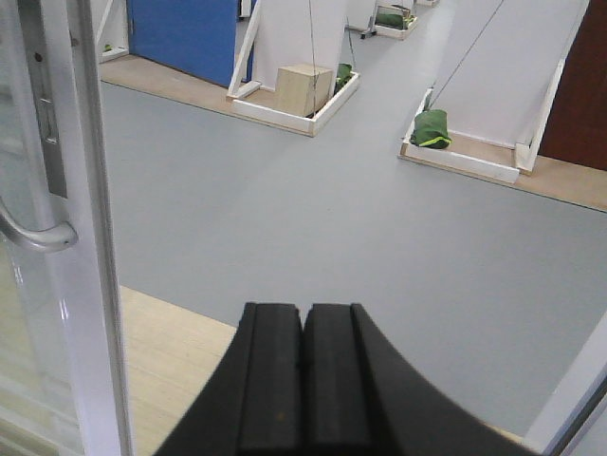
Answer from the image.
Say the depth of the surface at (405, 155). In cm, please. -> 257.4 cm or so.
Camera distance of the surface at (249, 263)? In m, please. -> Close to 1.666 m.
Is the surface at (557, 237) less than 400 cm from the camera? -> Yes.
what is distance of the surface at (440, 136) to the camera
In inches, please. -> Approximately 99.0 in.
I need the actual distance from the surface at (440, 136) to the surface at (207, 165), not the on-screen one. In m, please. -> Roughly 1.242 m in a straight line.
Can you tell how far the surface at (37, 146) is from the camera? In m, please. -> Around 0.448 m.
